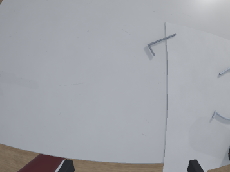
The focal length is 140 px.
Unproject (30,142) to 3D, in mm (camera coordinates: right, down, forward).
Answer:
(-173, 106, 238)

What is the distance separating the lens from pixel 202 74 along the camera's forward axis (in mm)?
264

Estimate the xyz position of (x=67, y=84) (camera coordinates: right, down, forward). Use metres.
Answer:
(-0.086, -0.003, 0.253)

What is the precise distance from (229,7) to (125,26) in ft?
1.159

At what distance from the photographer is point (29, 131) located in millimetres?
240

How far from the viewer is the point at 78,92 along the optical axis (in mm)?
252

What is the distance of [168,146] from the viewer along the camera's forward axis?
0.805 ft

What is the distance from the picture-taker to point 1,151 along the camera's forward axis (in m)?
0.851

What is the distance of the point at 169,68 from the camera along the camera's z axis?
262 mm

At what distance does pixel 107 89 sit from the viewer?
0.255 meters

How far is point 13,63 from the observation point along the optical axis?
25.4cm

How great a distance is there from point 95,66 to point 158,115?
0.148 m

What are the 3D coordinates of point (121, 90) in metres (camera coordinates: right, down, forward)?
(0.013, 0.009, 0.255)

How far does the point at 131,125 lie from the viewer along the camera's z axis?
24.9cm
